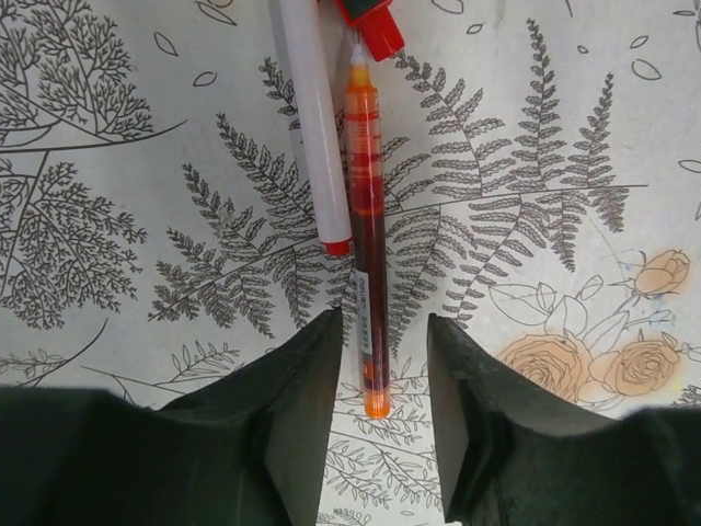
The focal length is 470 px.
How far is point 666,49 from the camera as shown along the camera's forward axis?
124 mm

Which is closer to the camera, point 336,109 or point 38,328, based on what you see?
point 336,109

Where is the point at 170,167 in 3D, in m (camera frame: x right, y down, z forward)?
(-0.051, -0.027, 0.139)

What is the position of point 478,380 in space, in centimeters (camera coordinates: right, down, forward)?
(2.4, 2.2, 8.8)

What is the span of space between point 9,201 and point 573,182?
0.167 metres

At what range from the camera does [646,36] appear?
123 millimetres

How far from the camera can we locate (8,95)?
0.131 meters

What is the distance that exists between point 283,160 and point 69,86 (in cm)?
5.8

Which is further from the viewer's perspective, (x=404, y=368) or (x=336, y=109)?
(x=404, y=368)

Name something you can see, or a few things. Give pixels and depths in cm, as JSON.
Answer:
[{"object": "red pen", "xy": [367, 241], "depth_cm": 14.2}, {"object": "short red cap", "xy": [374, 24], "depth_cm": 11.6}]

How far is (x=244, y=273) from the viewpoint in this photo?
152 mm

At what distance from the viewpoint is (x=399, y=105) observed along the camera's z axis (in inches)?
5.17

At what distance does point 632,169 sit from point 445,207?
59 mm

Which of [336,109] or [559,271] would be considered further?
[559,271]

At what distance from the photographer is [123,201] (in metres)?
0.143

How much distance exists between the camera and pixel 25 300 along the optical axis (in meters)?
0.156

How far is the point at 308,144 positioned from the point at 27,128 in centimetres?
7.7

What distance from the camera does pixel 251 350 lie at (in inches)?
6.47
